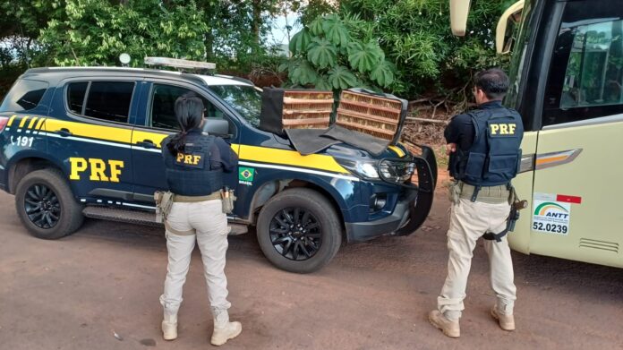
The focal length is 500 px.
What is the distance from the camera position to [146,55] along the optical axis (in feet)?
33.2

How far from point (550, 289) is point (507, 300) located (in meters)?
1.05

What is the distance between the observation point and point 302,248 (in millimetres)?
4617

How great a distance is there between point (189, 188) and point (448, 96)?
29.2 feet

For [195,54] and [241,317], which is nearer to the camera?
[241,317]

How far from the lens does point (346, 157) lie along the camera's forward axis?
444 centimetres

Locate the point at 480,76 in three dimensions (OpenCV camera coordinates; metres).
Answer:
(1.15, -0.67, 3.45)

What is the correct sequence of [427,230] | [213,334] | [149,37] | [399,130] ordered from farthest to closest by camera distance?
[149,37], [427,230], [399,130], [213,334]

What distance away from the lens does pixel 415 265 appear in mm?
5000

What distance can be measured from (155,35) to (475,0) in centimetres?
638

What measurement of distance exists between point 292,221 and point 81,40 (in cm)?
702

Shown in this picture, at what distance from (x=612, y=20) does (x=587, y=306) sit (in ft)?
7.47

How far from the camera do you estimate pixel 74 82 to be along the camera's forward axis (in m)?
5.33

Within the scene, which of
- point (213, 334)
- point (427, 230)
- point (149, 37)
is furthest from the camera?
point (149, 37)

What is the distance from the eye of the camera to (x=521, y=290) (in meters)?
4.45

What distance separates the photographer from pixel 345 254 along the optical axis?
525 centimetres

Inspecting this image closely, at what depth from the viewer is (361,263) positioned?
503cm

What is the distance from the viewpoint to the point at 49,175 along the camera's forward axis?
5312 mm

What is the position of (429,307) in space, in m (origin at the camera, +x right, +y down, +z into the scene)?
(0.96, 1.08, 4.10)

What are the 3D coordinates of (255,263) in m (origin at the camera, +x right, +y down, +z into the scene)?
(-0.55, 0.87, 4.95)

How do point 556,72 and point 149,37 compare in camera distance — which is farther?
point 149,37

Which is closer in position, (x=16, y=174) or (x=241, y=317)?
(x=241, y=317)

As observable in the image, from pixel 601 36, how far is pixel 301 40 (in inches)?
215
